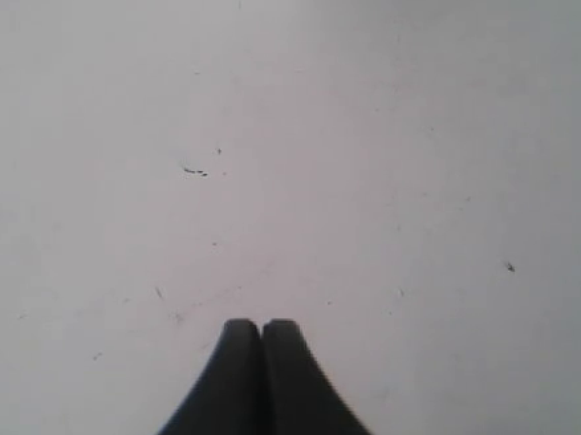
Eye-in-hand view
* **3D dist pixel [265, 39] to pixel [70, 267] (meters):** 0.18
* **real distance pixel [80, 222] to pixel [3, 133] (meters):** 0.10
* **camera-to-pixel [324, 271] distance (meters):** 0.27
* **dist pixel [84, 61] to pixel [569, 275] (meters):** 0.30
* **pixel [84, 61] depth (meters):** 0.40
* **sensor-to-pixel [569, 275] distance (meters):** 0.25
